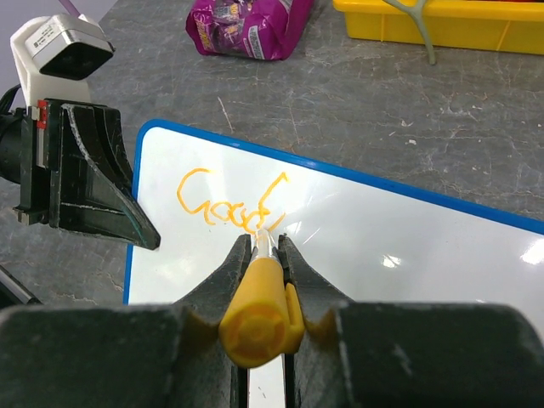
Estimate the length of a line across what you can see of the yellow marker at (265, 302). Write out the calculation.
Real span: about 1.6 cm
Edges: (236, 291), (302, 317)
Apparent span = sqrt((302 - 236)^2 + (317 - 291)^2) = 71 px
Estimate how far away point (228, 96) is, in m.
0.447
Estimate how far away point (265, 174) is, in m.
0.221
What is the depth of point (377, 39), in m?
0.413
